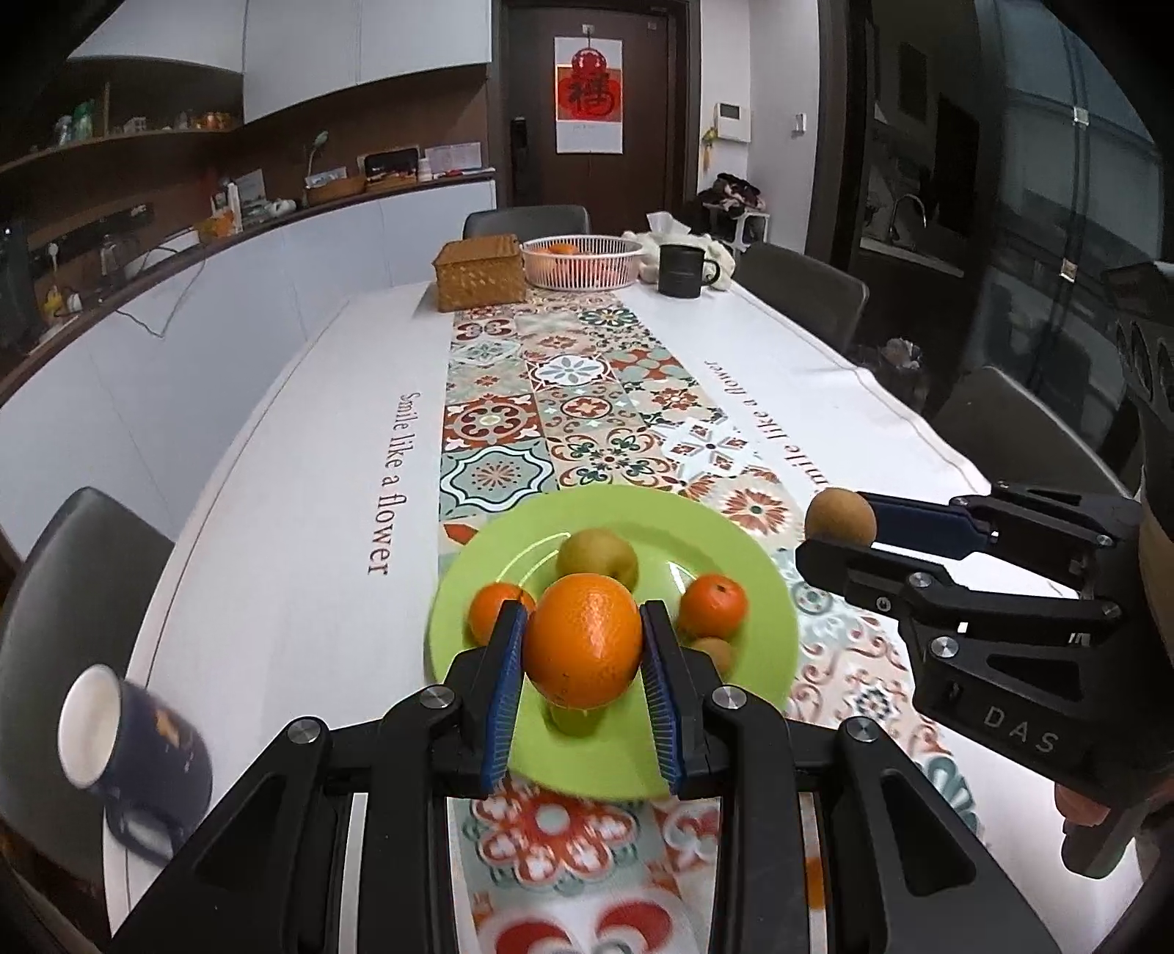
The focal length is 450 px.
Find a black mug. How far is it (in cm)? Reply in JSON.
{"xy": [682, 270], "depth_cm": 74.2}
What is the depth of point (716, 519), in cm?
31.2
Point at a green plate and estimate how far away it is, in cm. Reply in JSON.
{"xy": [762, 588], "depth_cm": 26.9}
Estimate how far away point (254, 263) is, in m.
1.091
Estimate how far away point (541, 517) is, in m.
0.318
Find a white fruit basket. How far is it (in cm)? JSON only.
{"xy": [584, 261], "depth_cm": 75.1}
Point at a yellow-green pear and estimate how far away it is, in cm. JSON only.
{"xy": [595, 556], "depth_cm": 25.2}
